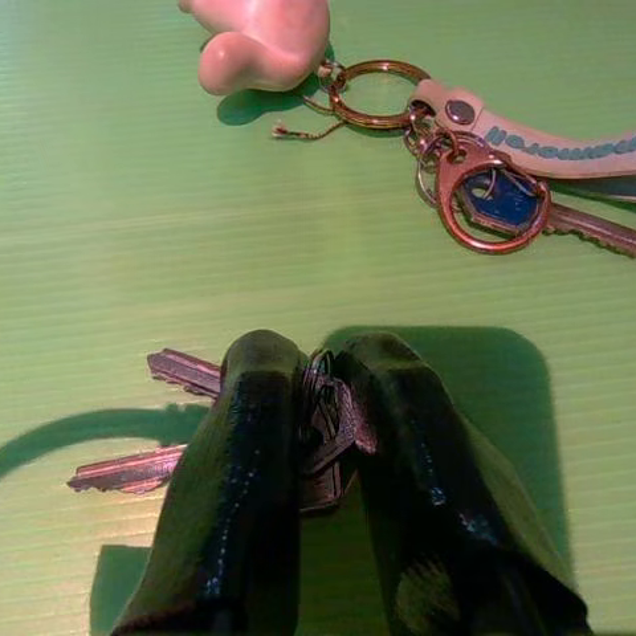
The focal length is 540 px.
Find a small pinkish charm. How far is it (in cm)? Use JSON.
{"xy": [263, 40], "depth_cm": 12.0}
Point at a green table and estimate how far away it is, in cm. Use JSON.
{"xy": [19, 199], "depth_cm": 12.9}
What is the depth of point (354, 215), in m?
0.125
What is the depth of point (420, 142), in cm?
13.1
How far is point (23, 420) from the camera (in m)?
0.106
